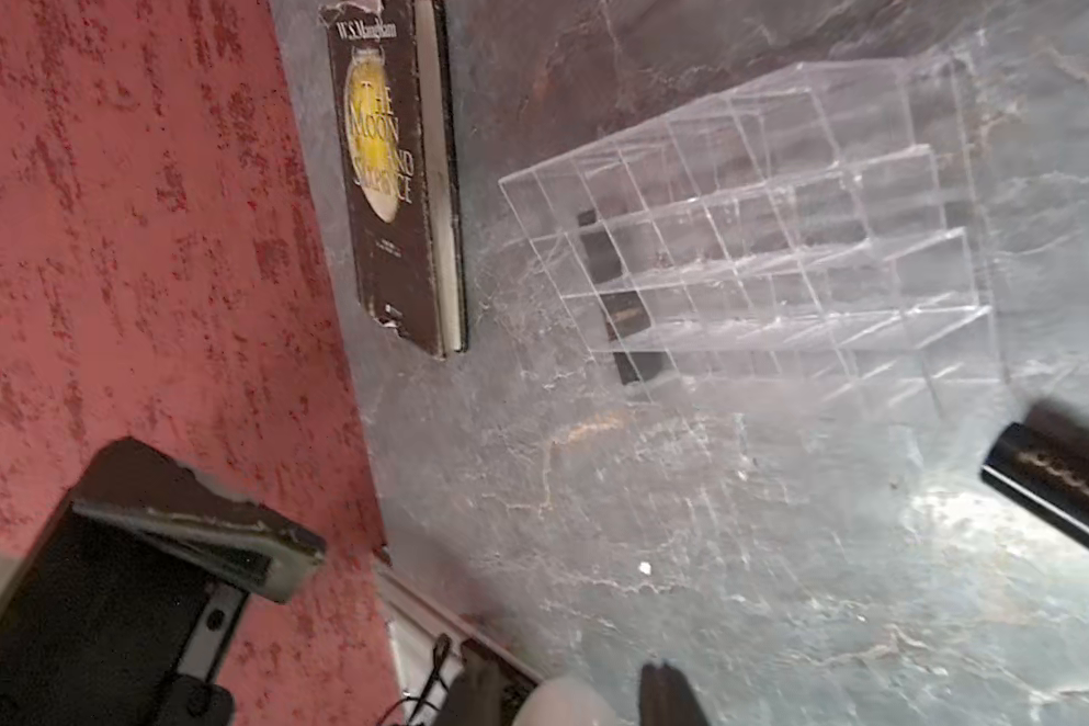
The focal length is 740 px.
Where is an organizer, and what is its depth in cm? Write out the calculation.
Position in the image: (751, 240)
Edge pixels: (725, 93), (770, 410)
Apparent size = √((770 - 725)² + (410 - 93)²) = 320 px
Actual size ≈ 11.9 cm
Depth = focal length · actual size / apparent size = 740 · 11.9 / 320 = 27.5 cm
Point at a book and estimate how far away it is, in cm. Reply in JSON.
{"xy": [386, 35], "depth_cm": 46.1}
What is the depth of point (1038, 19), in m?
0.199
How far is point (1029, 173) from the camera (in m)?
0.209
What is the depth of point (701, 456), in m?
0.341
